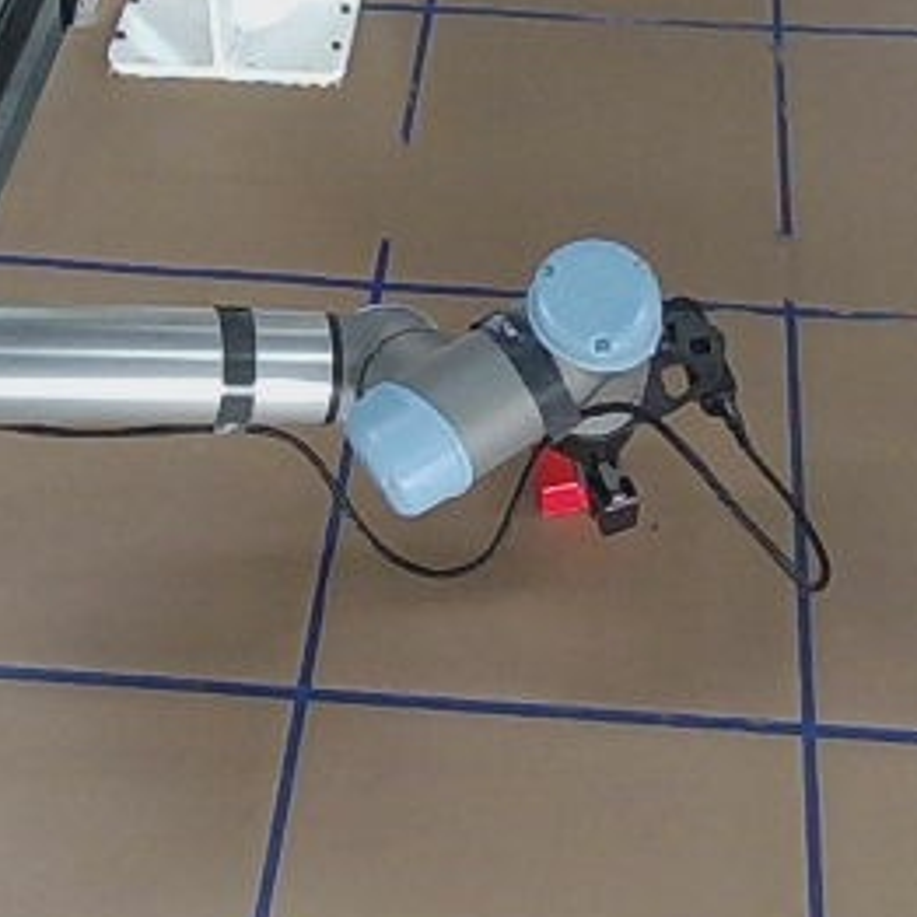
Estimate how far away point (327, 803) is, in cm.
97.6
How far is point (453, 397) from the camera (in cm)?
71.9
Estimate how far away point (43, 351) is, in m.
0.75
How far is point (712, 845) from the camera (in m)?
0.96
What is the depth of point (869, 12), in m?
1.49
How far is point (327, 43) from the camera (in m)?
1.43
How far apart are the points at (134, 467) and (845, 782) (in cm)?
65.1
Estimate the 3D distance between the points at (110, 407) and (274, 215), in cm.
55.6
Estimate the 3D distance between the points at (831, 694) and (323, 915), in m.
0.42
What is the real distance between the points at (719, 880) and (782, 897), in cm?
4.6
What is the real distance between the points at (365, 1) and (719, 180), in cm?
46.5
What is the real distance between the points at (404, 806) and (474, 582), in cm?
18.7
